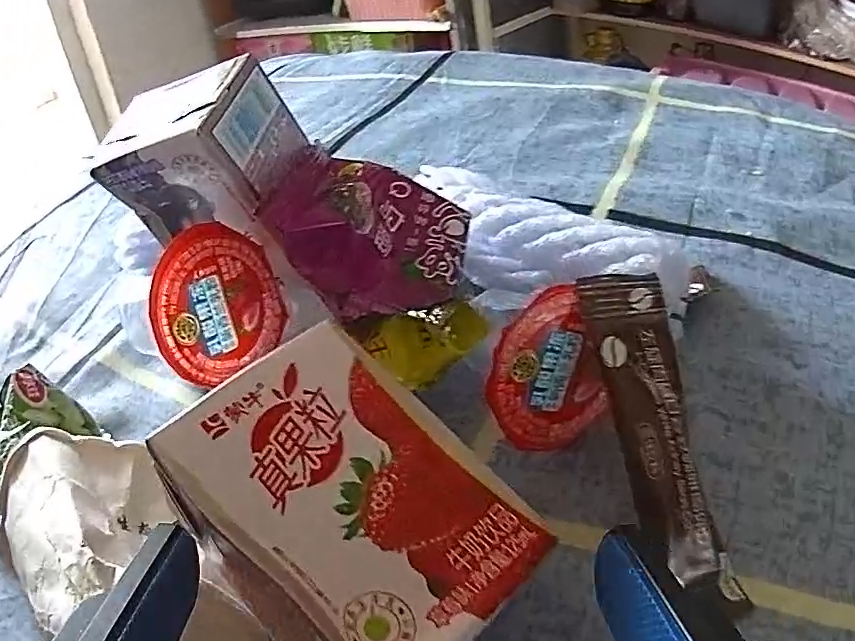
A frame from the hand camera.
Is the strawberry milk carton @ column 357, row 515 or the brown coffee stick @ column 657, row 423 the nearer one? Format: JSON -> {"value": "strawberry milk carton"}
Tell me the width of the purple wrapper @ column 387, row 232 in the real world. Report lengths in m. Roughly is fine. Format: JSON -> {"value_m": 0.06}
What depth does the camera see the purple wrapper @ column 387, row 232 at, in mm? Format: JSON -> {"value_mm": 165}
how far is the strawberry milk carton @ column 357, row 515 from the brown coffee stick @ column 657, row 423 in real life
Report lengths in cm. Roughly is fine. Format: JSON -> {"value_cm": 8}
